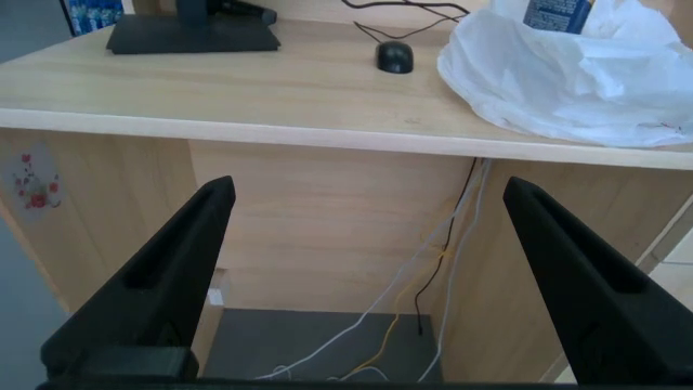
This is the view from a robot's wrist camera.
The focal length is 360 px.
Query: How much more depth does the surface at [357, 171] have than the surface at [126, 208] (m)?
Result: About 0.270 m further away.
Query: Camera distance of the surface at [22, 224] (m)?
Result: 0.409 m.
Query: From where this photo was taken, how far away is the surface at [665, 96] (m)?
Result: Somewhere near 0.254 m.
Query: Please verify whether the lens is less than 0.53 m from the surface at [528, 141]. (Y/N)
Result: Y.
